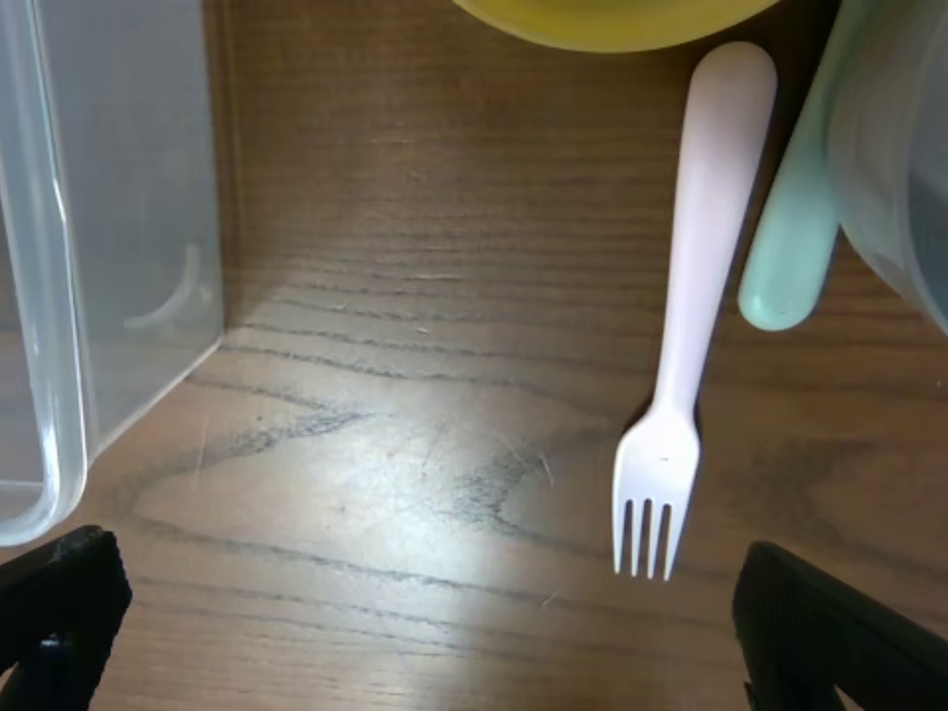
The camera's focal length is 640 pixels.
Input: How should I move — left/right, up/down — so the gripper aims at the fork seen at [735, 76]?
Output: Right: 3.2 inches, up: 2.7 inches
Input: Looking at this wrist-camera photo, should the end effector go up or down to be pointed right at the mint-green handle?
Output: Up
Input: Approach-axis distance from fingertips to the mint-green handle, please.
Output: 4.0 inches
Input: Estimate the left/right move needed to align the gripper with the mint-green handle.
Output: Right: 4.0 inches
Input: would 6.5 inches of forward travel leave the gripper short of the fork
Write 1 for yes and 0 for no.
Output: 0
